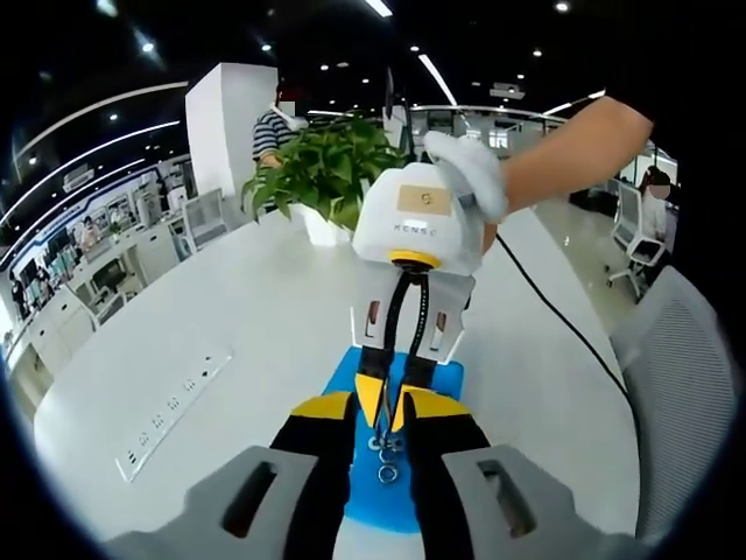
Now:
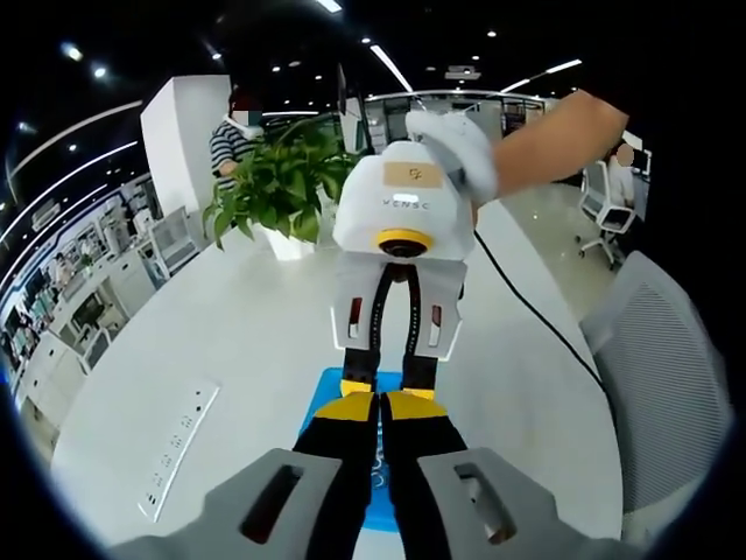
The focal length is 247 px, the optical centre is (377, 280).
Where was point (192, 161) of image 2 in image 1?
[234, 146]
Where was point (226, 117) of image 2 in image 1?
[273, 105]
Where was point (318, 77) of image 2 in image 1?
[365, 80]
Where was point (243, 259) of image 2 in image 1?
[275, 240]
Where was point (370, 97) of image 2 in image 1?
[414, 106]
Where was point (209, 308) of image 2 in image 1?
[234, 281]
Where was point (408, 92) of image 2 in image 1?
[452, 106]
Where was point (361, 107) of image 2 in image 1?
[407, 114]
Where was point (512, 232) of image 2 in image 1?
[546, 246]
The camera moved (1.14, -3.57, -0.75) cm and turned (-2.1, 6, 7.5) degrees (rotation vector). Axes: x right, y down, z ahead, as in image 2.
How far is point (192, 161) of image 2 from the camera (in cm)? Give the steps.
In image 1: (234, 146)
Lens distortion: too large to triangulate
Depth by eye ≈ 198.1 cm
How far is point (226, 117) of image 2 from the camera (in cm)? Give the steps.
In image 1: (273, 105)
Lens distortion: too large to triangulate
Depth by eye ≈ 95.2 cm
